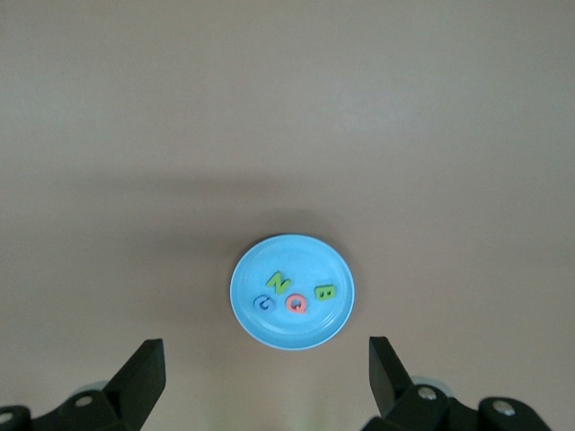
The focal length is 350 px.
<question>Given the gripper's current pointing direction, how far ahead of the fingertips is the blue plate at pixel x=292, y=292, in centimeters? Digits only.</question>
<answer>39.7</answer>
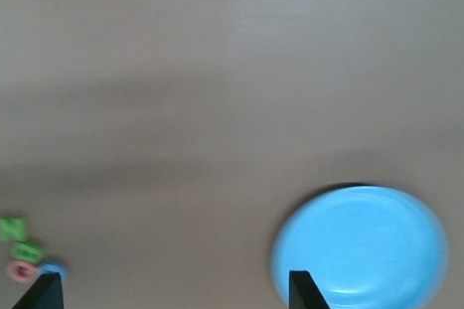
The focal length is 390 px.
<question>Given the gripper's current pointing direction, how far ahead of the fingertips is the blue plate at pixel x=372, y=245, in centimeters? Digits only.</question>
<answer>29.9</answer>
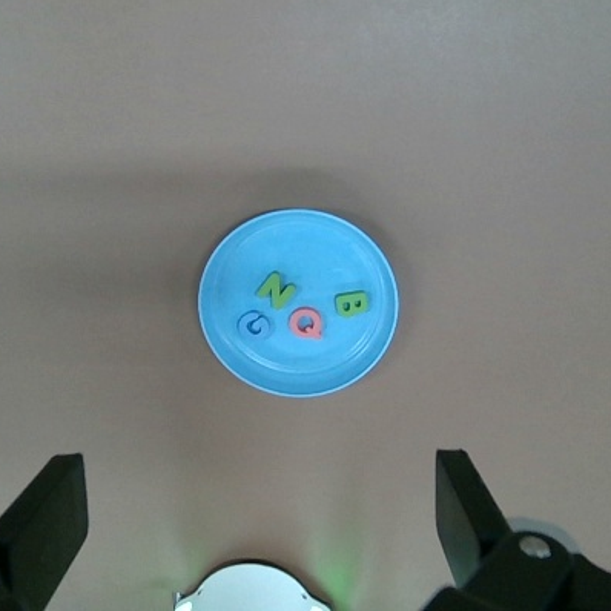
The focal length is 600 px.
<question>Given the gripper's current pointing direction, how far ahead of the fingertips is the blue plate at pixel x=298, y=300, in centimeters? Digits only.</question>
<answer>43.9</answer>
